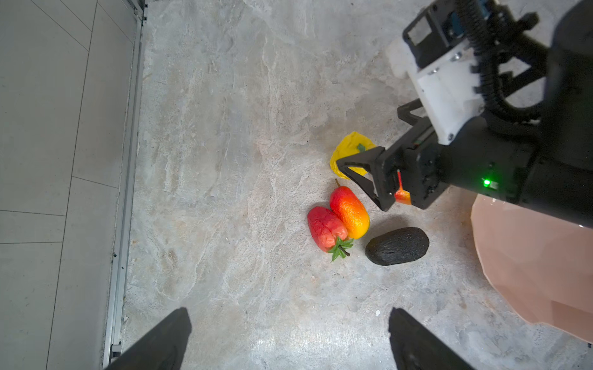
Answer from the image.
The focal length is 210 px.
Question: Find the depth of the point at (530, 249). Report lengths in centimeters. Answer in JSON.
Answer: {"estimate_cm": 34.7}

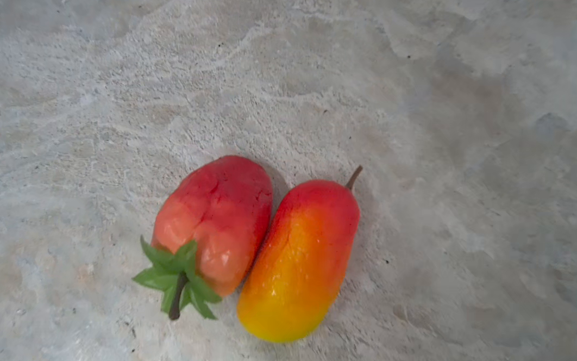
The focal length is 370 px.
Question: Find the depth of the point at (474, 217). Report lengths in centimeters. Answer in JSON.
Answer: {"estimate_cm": 22.3}

